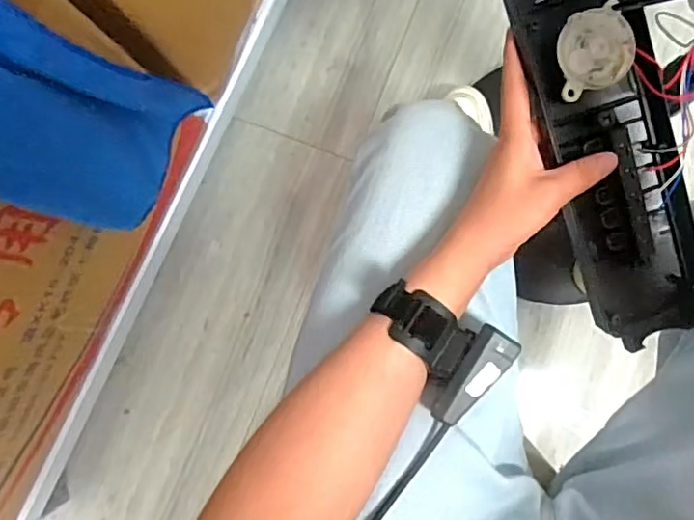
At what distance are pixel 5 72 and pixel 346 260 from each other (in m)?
0.271

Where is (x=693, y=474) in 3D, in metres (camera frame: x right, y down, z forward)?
(0.247, 0.153, 0.400)

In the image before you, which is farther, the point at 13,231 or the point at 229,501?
the point at 13,231

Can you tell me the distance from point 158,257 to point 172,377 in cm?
21.6

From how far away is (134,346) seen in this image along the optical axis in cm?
101.8

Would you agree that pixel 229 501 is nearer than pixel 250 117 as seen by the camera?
Yes

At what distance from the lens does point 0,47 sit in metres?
0.450

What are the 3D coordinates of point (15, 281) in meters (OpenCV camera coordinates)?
(-0.299, 0.018, 0.617)

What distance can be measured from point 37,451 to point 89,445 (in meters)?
0.183

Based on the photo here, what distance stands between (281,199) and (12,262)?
48.1 centimetres

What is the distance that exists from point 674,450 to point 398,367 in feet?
0.724

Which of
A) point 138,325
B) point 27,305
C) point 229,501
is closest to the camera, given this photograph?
point 229,501

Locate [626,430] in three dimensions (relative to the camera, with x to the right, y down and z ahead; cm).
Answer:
(22.6, 13.8, 45.9)

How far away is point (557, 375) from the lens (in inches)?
39.09

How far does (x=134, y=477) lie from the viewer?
1032 mm

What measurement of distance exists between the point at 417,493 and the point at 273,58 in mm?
811

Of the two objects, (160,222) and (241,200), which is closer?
(160,222)

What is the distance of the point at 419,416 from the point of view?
40.9 centimetres

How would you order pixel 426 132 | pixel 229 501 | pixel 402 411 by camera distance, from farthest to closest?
pixel 426 132 > pixel 402 411 > pixel 229 501

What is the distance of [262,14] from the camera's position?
3.028ft

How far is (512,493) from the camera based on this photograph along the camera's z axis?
0.446m

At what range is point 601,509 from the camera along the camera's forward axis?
42.8cm

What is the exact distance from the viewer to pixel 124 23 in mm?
618
